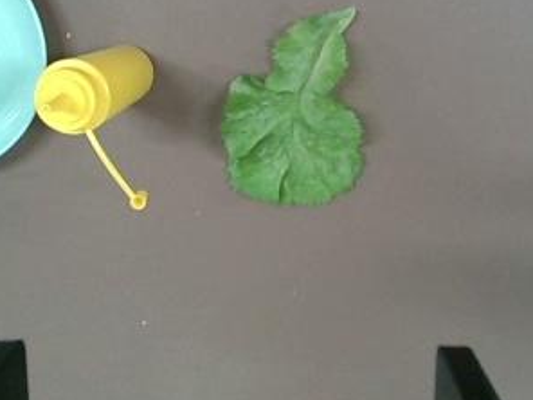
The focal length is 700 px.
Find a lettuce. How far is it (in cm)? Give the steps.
Position in the image: (296, 123)
Edges: (286, 29), (297, 204)
Size in pixels = √((297 - 286)² + (204 - 29)²) = 175 px
Physical size ≈ 14.5 cm
Depth = focal length × physical size / size in pixels = 700 × 14.5 / 175 = 58.0 cm
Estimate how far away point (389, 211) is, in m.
0.58
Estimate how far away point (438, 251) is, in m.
0.59
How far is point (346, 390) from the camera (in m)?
0.61
